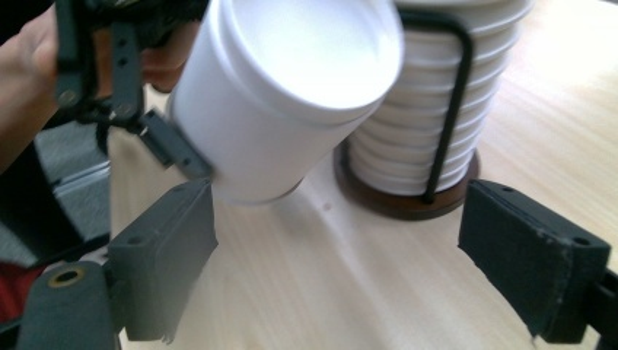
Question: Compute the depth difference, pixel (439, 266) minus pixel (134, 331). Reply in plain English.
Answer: Looks like 12.4 centimeters.

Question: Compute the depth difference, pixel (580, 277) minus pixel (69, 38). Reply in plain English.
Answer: Looks like -7.0 centimeters.

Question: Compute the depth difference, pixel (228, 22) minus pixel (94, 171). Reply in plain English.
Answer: Looks like -121.5 centimeters.

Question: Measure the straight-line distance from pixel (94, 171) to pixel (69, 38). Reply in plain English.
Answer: 140.7 centimeters

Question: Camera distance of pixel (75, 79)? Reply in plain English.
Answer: I'd estimate 13.3 centimeters.

